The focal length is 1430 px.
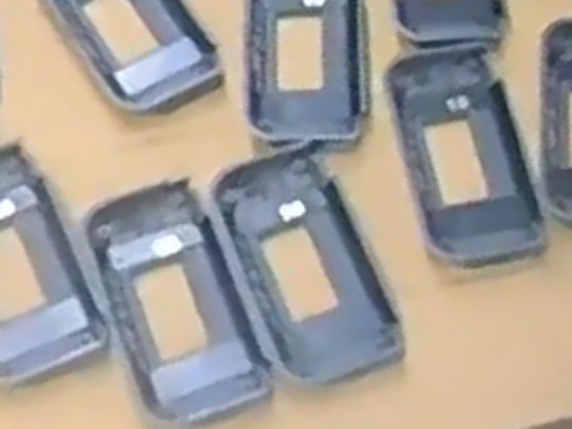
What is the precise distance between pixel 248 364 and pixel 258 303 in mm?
19

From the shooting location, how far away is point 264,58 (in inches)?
18.16

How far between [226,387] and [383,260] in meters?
0.061

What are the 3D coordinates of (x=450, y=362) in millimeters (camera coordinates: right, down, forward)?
(47, 42, 410)

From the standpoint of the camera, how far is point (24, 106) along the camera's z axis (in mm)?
453

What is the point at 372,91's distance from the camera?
0.453 metres

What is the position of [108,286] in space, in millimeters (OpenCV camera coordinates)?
(-50, 20, 422)

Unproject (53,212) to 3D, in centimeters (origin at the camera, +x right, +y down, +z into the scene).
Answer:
(-6.9, -0.1, 43.8)

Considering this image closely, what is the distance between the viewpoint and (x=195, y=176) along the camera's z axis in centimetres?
43.8

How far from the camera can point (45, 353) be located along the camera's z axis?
0.414 meters

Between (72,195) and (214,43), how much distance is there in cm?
6.9

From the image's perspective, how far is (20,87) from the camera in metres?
0.457

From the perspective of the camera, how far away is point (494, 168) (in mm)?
438

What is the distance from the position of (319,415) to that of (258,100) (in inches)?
4.07

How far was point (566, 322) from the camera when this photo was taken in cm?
41.2

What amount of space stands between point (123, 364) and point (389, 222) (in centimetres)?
8.9

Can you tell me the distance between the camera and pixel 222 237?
427 millimetres
